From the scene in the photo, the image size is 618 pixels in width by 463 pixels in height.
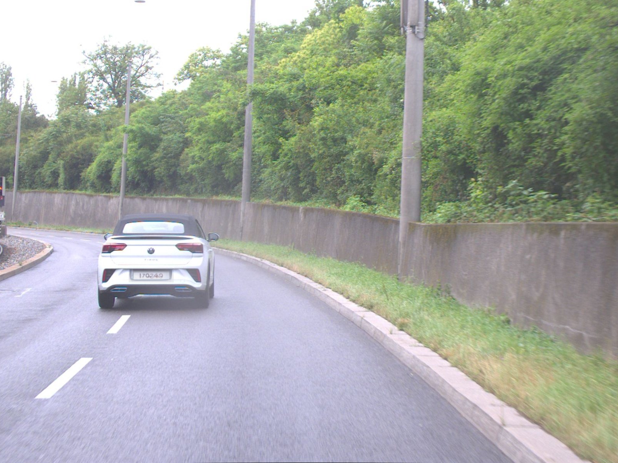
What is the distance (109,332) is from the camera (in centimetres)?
1656

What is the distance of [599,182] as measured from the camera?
53.1 ft

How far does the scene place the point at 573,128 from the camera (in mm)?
16732

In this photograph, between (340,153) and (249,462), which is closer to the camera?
(249,462)

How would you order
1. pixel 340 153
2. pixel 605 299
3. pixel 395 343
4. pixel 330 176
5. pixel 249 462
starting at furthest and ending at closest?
pixel 330 176 > pixel 340 153 > pixel 395 343 > pixel 605 299 > pixel 249 462

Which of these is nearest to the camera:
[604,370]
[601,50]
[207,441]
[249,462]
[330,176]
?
[249,462]

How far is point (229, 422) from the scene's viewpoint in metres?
9.55

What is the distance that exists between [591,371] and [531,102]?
24.0ft

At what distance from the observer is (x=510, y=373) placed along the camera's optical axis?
1032 cm

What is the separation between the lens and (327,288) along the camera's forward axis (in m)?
24.9

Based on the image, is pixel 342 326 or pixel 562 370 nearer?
pixel 562 370

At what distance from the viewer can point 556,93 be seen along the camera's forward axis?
57.6 feet

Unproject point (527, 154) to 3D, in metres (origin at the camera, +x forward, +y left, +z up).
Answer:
(19.55, -3.23, 1.14)

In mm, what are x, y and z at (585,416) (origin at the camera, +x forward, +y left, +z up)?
(8151, -1702, -1134)

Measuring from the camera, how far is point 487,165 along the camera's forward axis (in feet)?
79.3

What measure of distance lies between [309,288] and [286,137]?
28447 mm

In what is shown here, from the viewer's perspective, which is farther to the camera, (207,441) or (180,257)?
(180,257)

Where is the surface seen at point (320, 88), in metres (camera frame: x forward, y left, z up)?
(55.00, -0.46, 5.89)

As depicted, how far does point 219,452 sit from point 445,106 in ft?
66.4

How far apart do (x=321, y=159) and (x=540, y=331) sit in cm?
3345

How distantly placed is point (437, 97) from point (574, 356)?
55.7 feet

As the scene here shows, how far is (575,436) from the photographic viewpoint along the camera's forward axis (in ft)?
26.5

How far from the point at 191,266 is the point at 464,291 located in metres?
4.16
